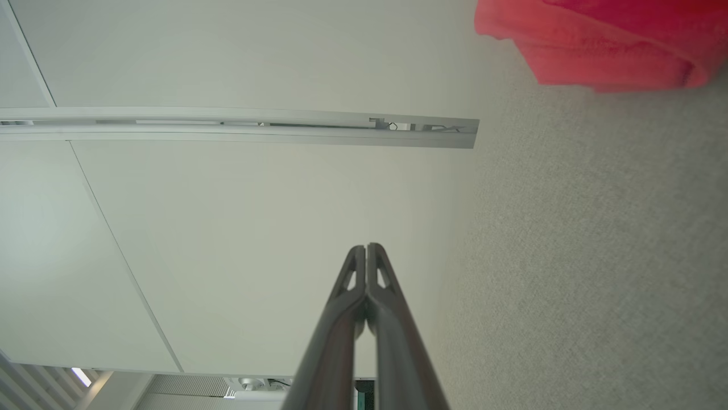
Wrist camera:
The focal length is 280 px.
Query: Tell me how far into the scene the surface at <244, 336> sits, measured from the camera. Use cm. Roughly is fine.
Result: 107
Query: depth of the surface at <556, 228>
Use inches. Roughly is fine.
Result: 8
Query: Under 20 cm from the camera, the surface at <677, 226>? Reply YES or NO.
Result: YES
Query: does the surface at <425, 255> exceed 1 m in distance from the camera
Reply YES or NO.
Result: NO
